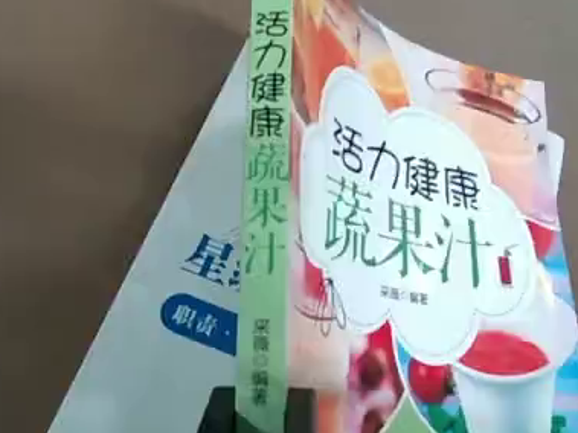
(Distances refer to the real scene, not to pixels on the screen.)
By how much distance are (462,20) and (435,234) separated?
0.215m

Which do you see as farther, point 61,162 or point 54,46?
point 54,46

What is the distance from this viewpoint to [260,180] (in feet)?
0.525

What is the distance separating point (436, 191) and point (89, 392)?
0.160 meters

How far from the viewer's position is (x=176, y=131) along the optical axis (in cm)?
31.5

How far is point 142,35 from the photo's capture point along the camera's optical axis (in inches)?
13.37

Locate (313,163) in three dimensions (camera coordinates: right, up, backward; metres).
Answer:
(0.009, 0.018, -0.205)

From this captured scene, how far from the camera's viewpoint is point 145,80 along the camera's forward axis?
0.327m

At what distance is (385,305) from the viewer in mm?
217

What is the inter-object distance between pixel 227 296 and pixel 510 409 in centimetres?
11.7

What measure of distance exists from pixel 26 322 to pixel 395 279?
6.34 inches

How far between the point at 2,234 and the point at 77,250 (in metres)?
0.035

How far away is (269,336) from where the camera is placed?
14.5cm

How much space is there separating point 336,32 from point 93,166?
13.9 cm

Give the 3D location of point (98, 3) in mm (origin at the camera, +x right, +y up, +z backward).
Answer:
(-110, 123, -343)

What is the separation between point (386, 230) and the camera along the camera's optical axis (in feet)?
0.746

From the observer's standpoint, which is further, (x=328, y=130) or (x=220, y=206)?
(x=220, y=206)

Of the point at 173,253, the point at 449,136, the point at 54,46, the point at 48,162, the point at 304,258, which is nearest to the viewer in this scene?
the point at 304,258

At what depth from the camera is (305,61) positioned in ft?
0.646

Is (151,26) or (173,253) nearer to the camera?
(173,253)

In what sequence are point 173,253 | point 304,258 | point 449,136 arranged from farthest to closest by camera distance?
point 449,136
point 173,253
point 304,258

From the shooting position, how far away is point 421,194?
247mm

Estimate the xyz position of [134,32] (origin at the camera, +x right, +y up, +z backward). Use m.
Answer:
(-0.088, 0.105, -0.339)
